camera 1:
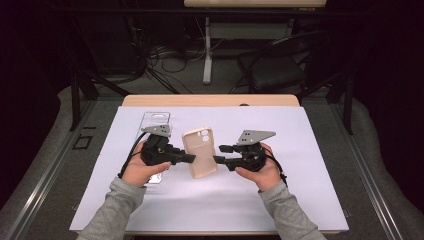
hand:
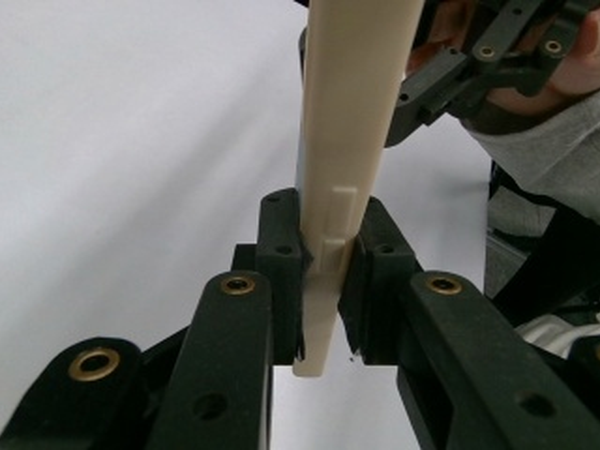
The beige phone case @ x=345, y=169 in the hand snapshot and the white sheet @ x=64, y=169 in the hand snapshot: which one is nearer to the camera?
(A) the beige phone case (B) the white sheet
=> A
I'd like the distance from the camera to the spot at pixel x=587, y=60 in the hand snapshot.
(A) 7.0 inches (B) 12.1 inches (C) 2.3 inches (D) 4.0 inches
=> A
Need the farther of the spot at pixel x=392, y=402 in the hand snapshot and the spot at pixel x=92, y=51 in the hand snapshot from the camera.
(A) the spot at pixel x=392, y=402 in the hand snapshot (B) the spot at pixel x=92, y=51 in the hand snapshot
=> B
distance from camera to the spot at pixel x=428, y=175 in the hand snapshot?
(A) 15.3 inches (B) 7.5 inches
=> A
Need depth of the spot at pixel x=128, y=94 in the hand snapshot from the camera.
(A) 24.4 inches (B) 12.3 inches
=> B
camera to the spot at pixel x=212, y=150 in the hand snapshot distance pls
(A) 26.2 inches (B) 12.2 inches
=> B
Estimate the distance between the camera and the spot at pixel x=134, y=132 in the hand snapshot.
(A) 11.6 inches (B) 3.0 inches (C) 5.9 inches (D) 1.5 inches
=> A
